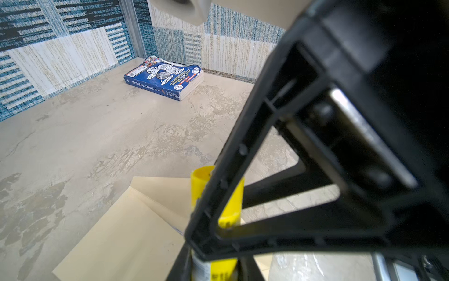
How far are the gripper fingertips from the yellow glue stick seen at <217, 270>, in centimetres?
2.4
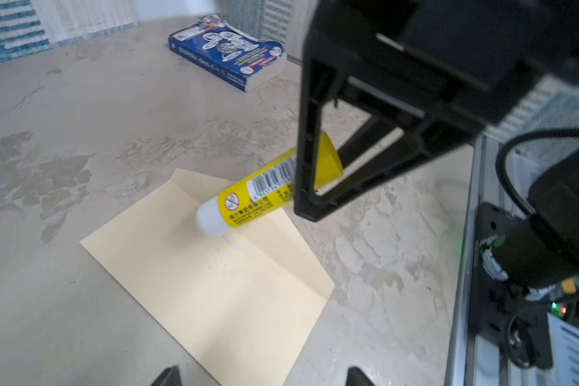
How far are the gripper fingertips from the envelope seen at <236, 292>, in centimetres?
14.3
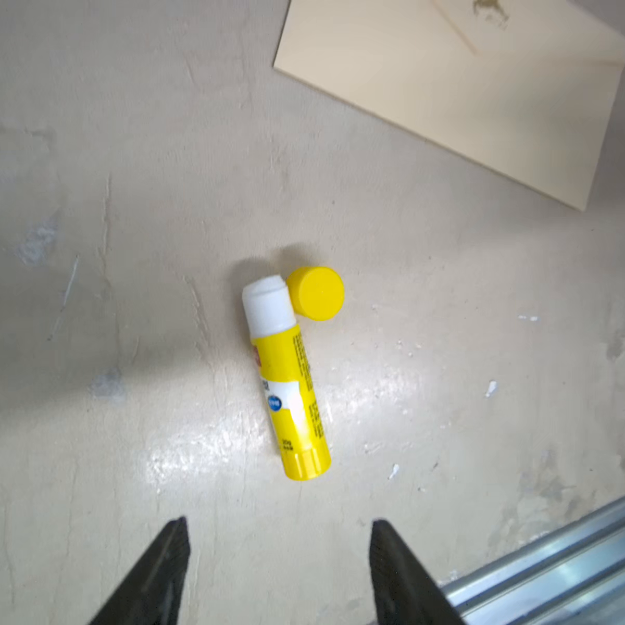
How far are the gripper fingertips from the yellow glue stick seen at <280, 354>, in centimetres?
7.8
